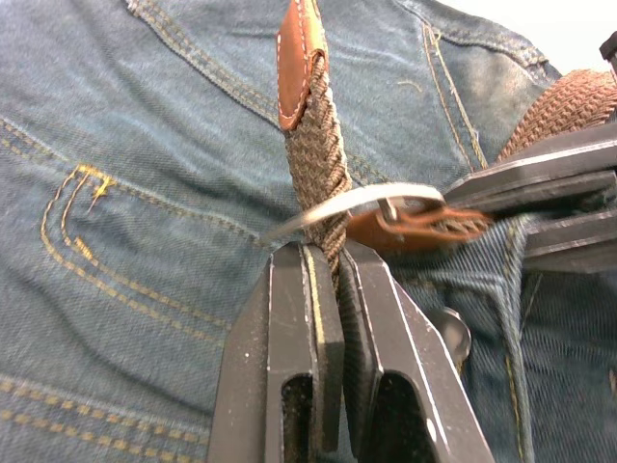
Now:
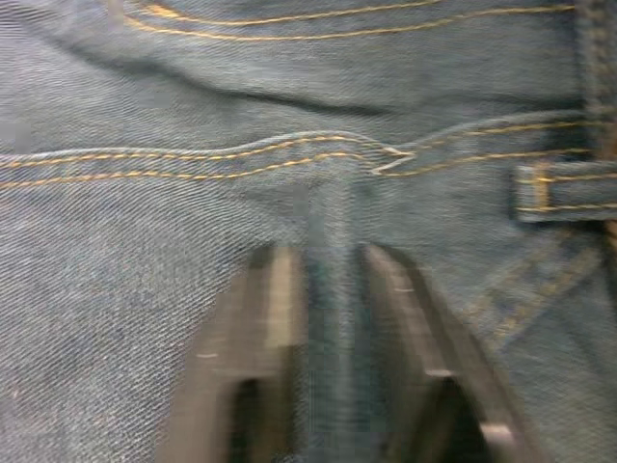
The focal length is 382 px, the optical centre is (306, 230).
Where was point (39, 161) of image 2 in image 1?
out of view
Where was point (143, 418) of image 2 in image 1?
out of view
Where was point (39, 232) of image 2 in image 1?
out of view
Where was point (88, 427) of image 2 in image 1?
out of view
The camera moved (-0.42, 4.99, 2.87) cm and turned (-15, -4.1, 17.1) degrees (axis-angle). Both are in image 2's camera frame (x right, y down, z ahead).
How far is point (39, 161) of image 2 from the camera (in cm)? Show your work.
In image 1: out of view, so can't triangulate
Depth ≈ 10.7 cm
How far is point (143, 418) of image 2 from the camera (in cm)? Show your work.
In image 1: out of view, so can't triangulate
Depth ≈ 8.4 cm
